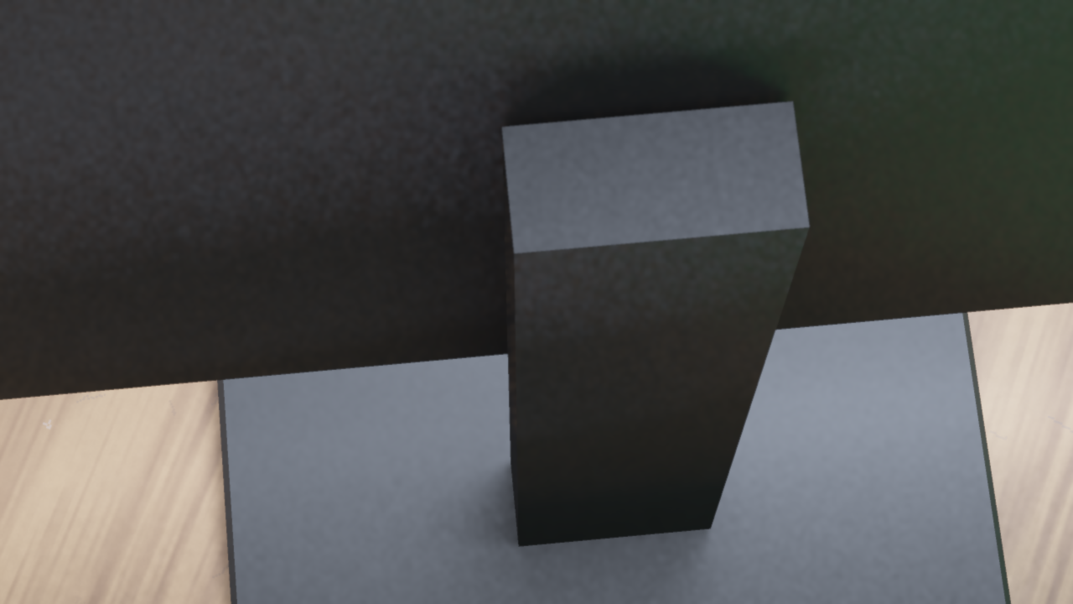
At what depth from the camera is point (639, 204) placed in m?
0.484

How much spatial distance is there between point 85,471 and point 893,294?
25.8cm

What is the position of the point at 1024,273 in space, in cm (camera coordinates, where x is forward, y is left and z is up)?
(61.9, -11.6, 0.7)

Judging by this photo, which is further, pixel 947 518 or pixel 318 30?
pixel 947 518

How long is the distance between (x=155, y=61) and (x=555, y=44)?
0.069 meters

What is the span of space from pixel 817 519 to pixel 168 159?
0.305 metres

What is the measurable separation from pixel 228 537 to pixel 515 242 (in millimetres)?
284

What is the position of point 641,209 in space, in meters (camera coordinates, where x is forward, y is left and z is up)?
(0.484, -0.020, 0.017)

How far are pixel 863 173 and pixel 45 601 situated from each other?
0.314 metres

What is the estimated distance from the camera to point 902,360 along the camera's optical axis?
2.481 ft

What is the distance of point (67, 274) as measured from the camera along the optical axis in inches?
21.75

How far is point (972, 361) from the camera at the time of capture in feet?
2.484

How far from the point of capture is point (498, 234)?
554 mm

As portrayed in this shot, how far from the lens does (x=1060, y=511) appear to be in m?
0.753

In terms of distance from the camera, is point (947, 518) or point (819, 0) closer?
point (819, 0)

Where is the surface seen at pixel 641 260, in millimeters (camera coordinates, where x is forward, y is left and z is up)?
(493, -20, 8)

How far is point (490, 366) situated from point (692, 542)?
0.255ft

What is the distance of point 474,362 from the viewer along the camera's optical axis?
755 millimetres

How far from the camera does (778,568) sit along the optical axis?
738mm

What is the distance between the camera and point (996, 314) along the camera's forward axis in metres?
0.771
